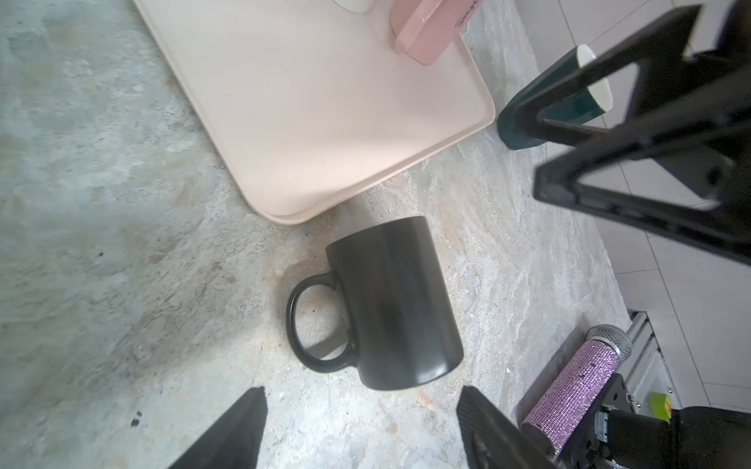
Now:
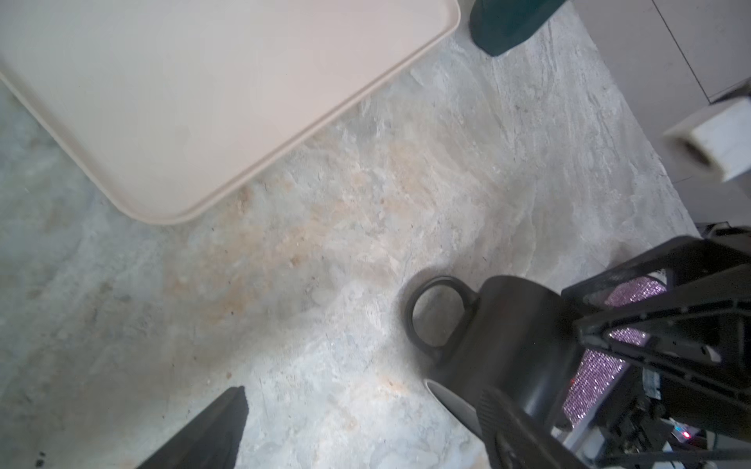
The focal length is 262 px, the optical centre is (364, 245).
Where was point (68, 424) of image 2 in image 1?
[165, 388]
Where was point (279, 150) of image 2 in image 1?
[363, 182]
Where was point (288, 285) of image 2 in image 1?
hidden
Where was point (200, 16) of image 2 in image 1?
[320, 61]
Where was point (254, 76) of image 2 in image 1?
[352, 119]
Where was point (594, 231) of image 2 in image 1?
[566, 299]
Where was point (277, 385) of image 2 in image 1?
[340, 382]
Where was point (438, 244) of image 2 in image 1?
[466, 285]
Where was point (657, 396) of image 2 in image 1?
[604, 440]
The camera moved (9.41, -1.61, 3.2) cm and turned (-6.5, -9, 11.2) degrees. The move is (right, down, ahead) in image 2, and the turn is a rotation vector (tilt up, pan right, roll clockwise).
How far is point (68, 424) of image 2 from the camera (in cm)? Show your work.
Same point in image 1: (165, 388)
Lens distortion: small, but non-square pixels can throw off triangulation
Depth by eye ≈ 15.0 cm
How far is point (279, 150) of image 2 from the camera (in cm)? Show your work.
Same point in image 1: (363, 182)
Lens distortion: small
Without the rotation = (363, 182) rotated by (6.5, 9, -11.2) degrees = (389, 146)
Disparity in x = 389 − 279 = 110 px
Pixels from centre = 389 − 364 = 25 px
Depth = (focal length × move right − pixels from centre × move ahead) / disparity = (262 × 9.41 − 25 × 3.2) / 110 = (2465.42 − 80) / 110 = 2385.42 / 110 = 21.7 cm
